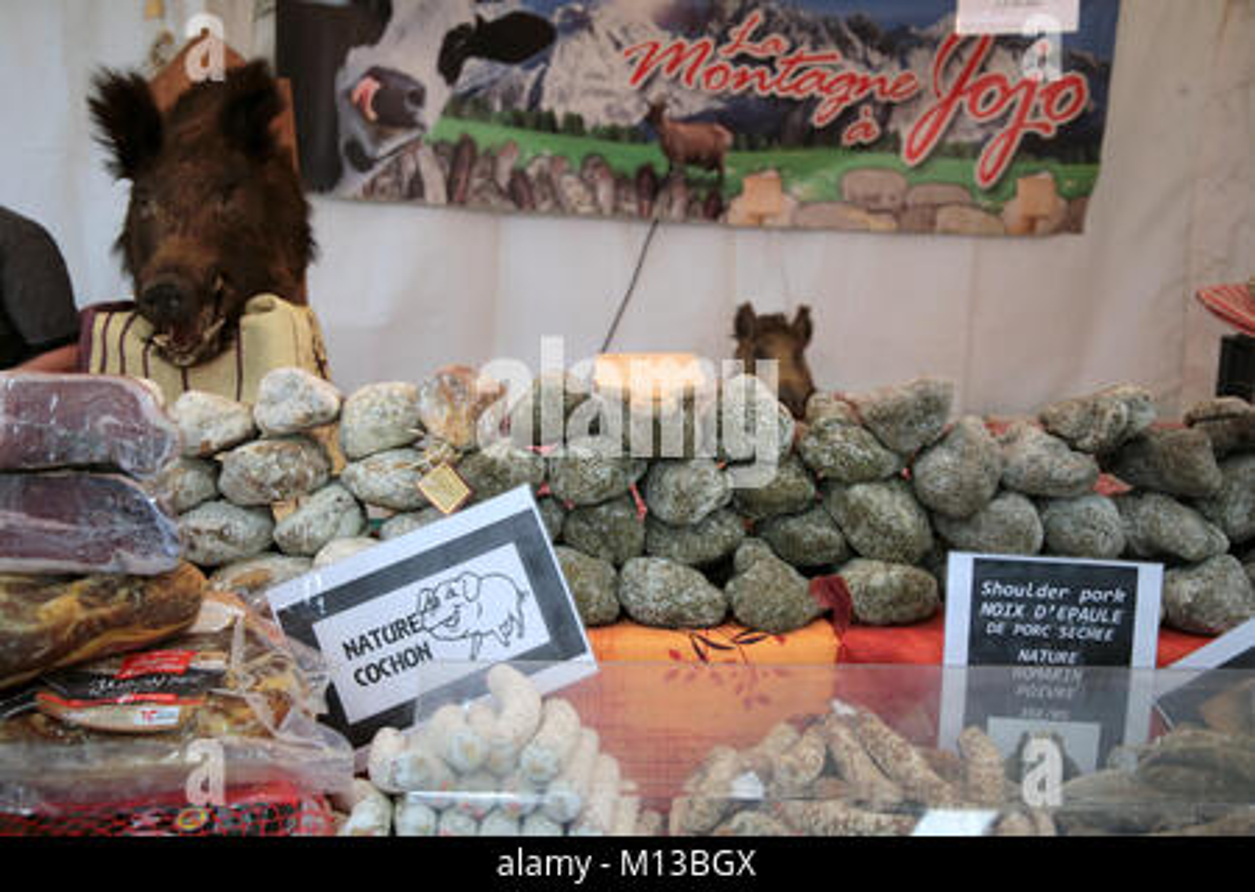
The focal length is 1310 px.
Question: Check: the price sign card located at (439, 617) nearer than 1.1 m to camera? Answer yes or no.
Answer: No

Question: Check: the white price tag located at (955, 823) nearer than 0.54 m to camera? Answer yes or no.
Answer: No

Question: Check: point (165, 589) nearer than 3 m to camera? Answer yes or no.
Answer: Yes

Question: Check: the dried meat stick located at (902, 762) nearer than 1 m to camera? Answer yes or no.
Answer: No

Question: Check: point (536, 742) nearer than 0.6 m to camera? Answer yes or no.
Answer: No

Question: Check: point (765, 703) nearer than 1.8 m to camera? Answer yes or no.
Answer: Yes

